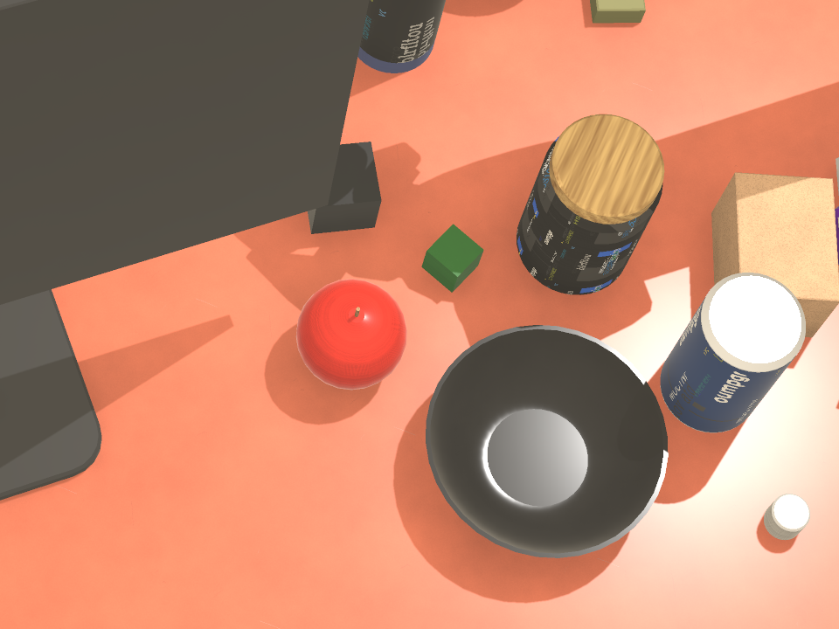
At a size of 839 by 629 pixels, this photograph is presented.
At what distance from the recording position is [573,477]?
4.734 ft

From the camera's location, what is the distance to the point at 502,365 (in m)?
1.449

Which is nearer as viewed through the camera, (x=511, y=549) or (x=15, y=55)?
(x=15, y=55)

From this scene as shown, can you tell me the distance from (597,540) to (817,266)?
9.17 inches

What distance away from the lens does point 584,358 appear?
145.0cm

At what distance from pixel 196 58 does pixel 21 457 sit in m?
0.370

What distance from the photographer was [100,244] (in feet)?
4.261

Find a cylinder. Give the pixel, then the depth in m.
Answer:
(786,516), 1.432 m

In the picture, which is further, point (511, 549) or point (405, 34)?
point (405, 34)

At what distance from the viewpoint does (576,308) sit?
4.897 feet

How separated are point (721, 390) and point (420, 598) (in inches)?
9.03

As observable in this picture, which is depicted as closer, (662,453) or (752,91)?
(662,453)

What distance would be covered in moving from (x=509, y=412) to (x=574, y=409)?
43 mm

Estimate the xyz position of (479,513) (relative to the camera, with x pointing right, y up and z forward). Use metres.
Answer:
(0.038, -0.125, 1.411)

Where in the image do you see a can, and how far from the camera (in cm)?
[732,352], 136.0 cm

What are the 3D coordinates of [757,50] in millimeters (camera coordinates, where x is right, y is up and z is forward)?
(240, 187, 1585)

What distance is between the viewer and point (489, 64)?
1554 mm

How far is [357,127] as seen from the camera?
1523 mm

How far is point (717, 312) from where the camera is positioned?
136.9cm
